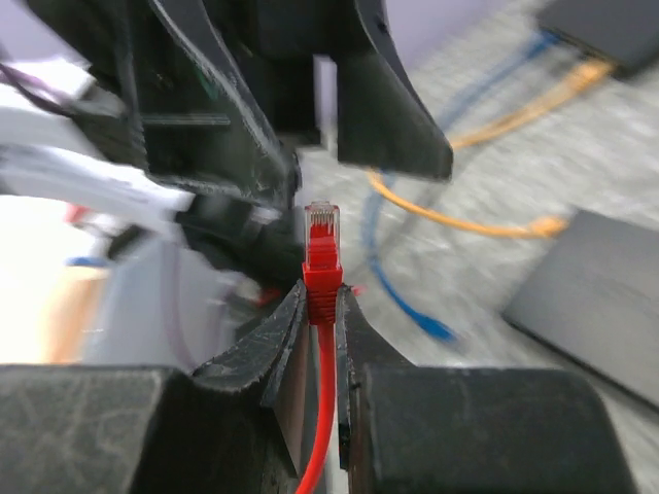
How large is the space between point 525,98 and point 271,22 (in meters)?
0.341

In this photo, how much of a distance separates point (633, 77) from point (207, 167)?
15.47 inches

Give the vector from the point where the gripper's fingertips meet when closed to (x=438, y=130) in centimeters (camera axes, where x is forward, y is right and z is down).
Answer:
(0.8, 4.5, -6.3)

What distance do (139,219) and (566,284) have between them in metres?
0.389

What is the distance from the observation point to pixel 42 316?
133.6cm

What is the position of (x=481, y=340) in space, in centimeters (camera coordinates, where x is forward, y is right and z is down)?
(31.6, 11.3, 7.5)

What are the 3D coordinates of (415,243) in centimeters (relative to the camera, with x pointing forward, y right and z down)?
(41.0, 7.9, -0.1)

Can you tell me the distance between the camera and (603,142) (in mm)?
342

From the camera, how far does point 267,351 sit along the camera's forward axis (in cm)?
8.7

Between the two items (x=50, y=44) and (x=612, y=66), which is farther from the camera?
(x=50, y=44)

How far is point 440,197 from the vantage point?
422mm

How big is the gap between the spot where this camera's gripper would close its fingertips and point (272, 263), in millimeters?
322

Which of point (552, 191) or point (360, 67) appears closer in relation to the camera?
point (360, 67)

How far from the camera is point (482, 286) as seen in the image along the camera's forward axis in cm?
34.0

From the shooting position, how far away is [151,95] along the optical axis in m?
0.153

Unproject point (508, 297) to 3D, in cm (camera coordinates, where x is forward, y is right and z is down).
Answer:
(32.1, 13.6, 4.2)

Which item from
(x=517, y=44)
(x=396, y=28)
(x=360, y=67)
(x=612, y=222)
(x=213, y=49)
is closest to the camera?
(x=213, y=49)

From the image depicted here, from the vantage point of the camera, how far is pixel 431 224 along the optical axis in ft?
1.345

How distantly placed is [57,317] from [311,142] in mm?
1415

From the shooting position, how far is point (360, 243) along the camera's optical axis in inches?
18.07

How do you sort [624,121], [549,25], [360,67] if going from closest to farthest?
[360,67], [624,121], [549,25]

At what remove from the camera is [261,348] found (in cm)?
8.8

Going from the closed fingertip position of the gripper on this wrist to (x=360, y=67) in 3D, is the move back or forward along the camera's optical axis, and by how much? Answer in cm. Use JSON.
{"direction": "forward", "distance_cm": 3.2}

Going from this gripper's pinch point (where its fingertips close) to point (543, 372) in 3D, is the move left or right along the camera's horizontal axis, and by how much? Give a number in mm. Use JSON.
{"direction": "right", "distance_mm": 23}

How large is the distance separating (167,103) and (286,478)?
0.455ft

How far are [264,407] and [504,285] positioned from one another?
31.8cm

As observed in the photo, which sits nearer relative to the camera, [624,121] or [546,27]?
[624,121]
